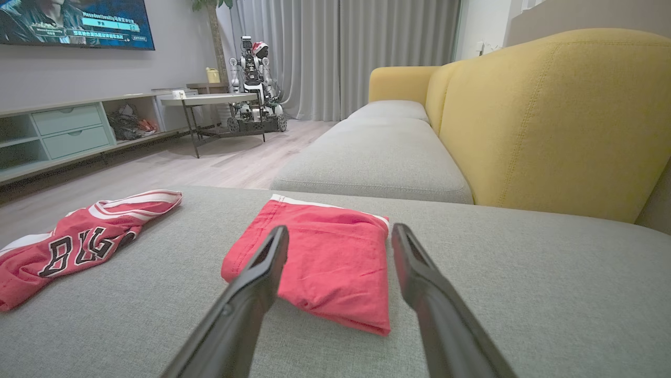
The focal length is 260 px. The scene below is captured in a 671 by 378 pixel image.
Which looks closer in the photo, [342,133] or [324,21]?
[342,133]

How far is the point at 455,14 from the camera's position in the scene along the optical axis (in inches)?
113.10

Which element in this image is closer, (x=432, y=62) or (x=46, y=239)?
(x=46, y=239)

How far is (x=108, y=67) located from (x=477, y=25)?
2942 millimetres

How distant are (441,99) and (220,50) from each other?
278.9 cm

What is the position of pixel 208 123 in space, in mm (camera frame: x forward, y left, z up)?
(3138, 1535, 777)

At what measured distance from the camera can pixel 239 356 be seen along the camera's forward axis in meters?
0.064

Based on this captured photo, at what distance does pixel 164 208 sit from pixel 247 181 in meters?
1.222

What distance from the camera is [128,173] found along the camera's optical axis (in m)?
1.835

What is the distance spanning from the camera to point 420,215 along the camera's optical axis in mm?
416

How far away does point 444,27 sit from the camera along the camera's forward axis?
2.947 m

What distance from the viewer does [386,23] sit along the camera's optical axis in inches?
122.52

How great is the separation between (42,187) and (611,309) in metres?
2.626

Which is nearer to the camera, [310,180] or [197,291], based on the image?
[197,291]

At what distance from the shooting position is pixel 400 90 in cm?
255.8

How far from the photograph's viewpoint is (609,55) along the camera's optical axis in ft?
1.355

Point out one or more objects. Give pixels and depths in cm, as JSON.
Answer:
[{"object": "folded garment", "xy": [324, 263], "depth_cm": 24.2}, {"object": "jersey", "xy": [78, 241], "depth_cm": 33.9}]

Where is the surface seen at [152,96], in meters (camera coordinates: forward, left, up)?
(2.186, 1.557, 0.777)
